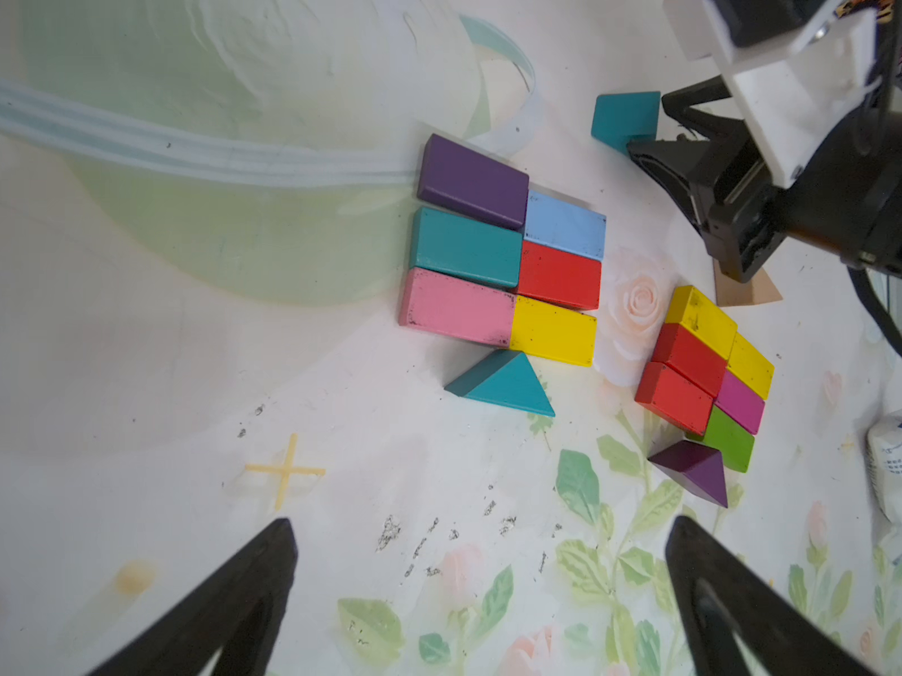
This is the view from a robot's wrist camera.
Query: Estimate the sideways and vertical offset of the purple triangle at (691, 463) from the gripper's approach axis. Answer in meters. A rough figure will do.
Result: It's 0.14 meters to the right and 0.11 meters down.
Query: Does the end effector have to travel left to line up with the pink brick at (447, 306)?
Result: Yes
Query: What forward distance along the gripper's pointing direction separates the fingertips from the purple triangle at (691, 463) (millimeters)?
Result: Approx. 129 millimeters.
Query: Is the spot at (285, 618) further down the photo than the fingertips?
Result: Yes.
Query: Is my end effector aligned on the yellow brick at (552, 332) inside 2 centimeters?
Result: No
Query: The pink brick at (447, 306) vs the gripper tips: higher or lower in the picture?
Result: In the picture, the pink brick at (447, 306) appears higher than the gripper tips.
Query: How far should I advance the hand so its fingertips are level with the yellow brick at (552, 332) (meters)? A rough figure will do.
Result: About 0.14 meters.
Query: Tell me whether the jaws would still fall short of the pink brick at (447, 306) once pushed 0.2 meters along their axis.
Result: No
